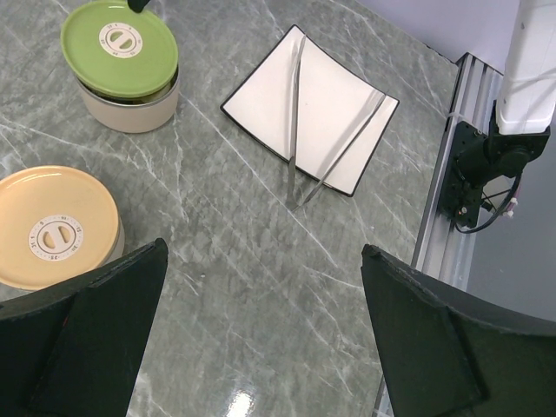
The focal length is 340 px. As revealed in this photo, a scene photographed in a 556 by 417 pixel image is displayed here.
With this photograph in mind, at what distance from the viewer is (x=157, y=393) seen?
34.4 cm

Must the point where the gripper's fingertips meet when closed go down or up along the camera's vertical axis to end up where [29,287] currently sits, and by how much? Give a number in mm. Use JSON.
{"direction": "down", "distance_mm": 46}

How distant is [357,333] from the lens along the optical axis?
430mm

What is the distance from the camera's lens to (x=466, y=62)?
0.685m

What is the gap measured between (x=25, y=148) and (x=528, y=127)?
603mm

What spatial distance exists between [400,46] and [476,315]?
27.01 inches

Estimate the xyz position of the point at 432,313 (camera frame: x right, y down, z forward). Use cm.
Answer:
(3.8, 2.5, 8.2)

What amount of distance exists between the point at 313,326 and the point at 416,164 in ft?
1.034

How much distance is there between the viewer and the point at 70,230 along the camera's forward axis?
1.008 feet

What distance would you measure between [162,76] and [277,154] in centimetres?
17.0

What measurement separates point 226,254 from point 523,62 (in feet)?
1.279

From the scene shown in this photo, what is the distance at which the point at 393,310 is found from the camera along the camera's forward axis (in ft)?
0.360

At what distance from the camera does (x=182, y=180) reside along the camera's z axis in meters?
0.426

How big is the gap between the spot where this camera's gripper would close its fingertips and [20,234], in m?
0.262

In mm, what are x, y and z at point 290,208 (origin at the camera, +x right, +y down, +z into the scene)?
(18, -2, 458)

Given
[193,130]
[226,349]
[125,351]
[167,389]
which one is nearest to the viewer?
[125,351]

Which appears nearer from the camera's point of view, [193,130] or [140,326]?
[140,326]

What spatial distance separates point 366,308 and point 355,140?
0.796 feet

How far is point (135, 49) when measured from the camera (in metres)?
0.383

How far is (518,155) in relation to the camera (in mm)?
449

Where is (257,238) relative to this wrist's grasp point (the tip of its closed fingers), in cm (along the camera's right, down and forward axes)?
(-1.8, 1.7, 28.1)

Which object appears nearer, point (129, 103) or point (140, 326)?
point (140, 326)

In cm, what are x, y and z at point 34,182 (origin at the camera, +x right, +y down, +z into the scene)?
(-22.2, -2.5, 30.7)

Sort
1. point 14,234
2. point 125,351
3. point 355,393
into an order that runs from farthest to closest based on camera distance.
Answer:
point 355,393 > point 14,234 > point 125,351

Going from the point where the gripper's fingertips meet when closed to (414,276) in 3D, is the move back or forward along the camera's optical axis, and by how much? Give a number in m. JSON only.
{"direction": "back", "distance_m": 0.045}

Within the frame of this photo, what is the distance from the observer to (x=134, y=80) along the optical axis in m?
0.375

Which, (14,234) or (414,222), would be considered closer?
(14,234)
